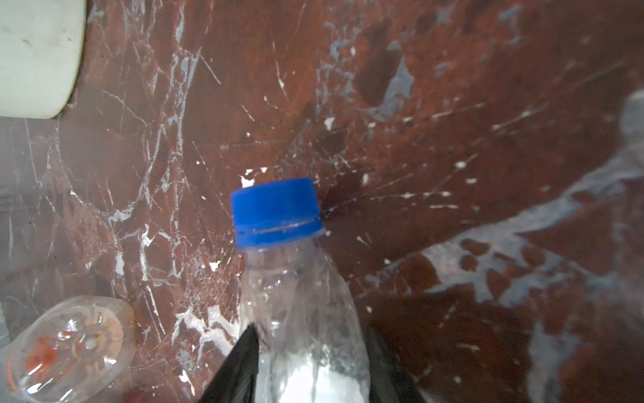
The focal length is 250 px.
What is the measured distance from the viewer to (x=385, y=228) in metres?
0.09

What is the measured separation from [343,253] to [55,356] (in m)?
0.20

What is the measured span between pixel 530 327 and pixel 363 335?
0.05m

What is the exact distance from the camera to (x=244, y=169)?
0.390 feet

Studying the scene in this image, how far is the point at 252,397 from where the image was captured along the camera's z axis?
0.278 ft

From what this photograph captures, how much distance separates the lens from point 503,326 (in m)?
0.08

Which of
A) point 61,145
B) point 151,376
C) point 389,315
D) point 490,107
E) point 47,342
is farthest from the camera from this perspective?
point 61,145

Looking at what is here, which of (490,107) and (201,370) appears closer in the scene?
(490,107)

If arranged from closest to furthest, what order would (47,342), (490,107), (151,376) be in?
(490,107)
(47,342)
(151,376)

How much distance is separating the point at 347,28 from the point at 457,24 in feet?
0.12

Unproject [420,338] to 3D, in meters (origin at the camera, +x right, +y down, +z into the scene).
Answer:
(0.034, 0.045, 0.090)

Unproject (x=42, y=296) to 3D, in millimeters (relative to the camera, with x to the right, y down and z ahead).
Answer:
(-379, 120, 313)

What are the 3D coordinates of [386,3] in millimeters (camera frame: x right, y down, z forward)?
(21, -61, 82)

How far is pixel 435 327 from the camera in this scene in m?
0.09

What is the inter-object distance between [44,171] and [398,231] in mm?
379

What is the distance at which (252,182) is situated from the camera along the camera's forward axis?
11.7cm

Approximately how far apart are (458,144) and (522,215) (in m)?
0.03

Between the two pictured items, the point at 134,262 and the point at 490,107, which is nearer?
the point at 490,107

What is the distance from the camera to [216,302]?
140 millimetres

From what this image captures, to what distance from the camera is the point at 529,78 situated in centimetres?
6.9

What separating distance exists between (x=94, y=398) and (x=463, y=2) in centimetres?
42.3

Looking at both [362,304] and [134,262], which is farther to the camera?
[134,262]

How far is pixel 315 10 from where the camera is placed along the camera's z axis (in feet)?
0.31
